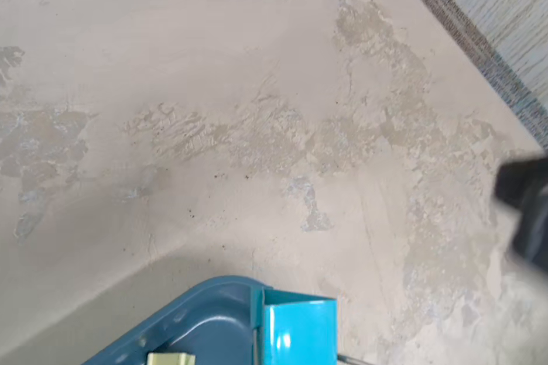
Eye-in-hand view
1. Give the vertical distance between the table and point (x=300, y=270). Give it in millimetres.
Approx. 0 mm.
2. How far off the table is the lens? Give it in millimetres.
Approx. 322 mm.
